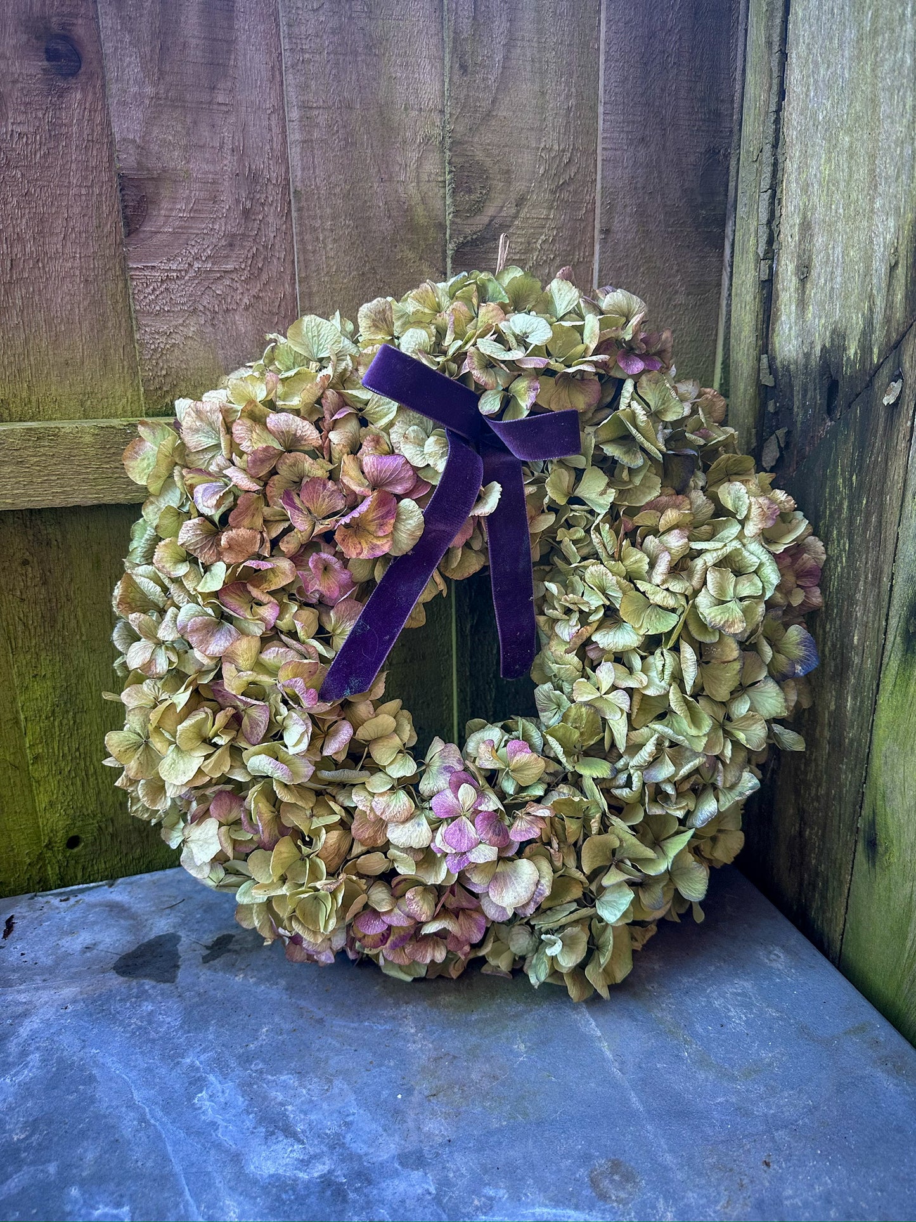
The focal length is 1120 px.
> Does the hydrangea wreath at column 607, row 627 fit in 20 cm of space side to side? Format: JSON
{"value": false}
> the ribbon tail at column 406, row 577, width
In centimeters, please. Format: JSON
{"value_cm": 2.3}
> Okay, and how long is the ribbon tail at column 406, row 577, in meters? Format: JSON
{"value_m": 0.156}
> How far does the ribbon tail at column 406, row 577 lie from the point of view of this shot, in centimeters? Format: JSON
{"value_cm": 60.7}
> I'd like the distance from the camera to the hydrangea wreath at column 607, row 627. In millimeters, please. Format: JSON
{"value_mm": 623}
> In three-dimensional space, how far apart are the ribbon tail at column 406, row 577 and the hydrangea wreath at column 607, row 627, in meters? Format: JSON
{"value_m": 0.116}
